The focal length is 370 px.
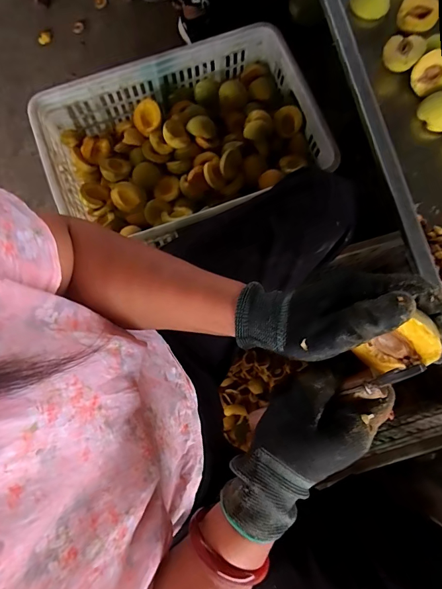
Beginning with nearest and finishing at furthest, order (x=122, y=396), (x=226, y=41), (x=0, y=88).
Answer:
(x=122, y=396), (x=226, y=41), (x=0, y=88)

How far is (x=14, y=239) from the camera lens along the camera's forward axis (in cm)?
24.1

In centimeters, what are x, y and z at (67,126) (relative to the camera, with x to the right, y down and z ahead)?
(-32.5, -35.6, 78.0)

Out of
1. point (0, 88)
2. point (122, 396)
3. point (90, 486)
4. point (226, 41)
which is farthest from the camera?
point (0, 88)

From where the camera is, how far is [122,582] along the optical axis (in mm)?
244

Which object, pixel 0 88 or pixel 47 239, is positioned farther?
pixel 0 88

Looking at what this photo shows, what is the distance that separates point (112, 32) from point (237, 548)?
1.232 metres

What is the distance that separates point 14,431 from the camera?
0.651ft

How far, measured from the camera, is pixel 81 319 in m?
0.297

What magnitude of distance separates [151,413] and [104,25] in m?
1.125

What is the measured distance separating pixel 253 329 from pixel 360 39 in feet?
1.867

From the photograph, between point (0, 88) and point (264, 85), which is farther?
point (0, 88)

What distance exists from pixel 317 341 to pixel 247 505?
0.125 metres

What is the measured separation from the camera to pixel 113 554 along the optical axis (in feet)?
0.793

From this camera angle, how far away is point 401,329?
0.240m

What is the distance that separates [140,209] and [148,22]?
64.1 centimetres

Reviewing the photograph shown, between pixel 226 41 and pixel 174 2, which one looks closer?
pixel 226 41

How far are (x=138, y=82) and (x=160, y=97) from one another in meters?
0.075

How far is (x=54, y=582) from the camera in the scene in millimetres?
207

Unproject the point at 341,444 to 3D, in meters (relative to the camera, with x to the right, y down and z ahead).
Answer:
(0.080, 0.099, 0.245)

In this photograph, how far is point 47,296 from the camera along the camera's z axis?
260 millimetres

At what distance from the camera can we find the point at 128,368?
0.315 metres

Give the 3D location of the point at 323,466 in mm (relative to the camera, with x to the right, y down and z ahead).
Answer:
(69, 115, 248)
